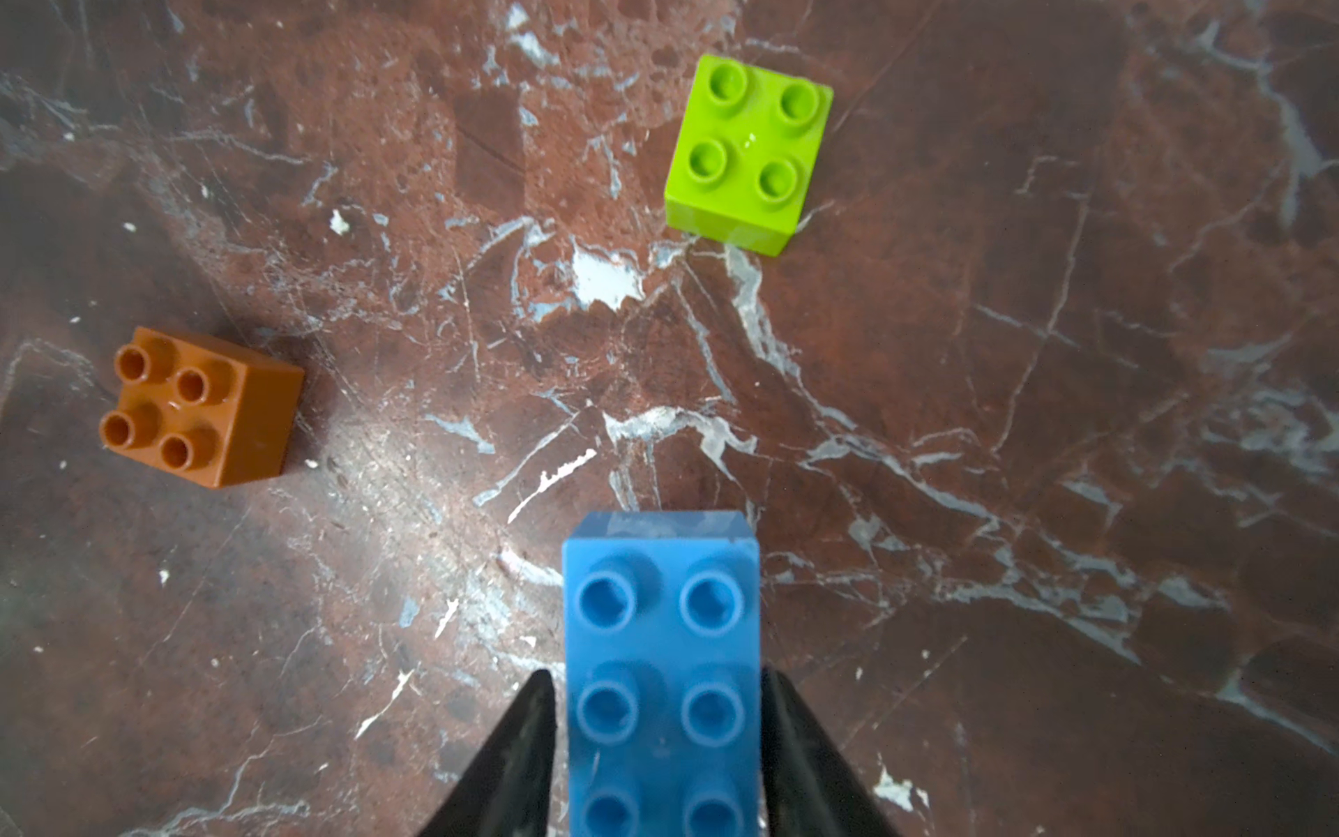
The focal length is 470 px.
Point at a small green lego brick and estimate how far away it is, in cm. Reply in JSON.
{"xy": [755, 117], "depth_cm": 10.9}
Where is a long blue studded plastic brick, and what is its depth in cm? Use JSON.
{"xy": [657, 570], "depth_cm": 7.6}
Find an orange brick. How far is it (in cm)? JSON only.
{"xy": [206, 408], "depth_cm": 12.1}
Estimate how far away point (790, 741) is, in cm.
7.6
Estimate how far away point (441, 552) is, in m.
0.138
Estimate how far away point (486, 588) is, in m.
0.138
